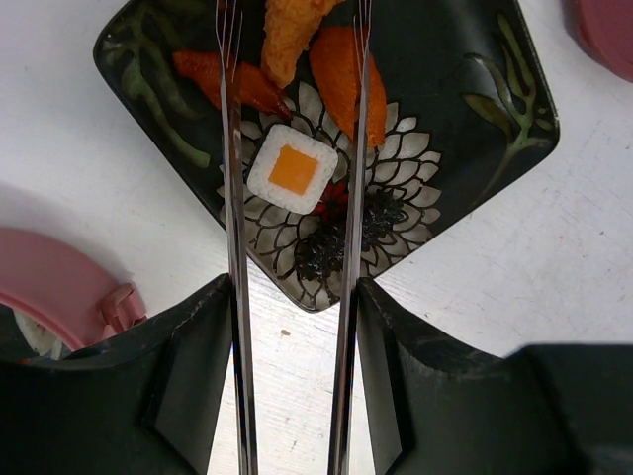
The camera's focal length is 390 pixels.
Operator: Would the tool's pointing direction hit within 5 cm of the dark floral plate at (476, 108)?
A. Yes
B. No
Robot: B
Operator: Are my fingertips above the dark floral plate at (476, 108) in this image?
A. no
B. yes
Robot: A
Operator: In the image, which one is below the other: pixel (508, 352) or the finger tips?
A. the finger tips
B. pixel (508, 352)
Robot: B
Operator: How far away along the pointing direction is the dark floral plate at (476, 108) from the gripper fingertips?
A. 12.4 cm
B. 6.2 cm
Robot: A
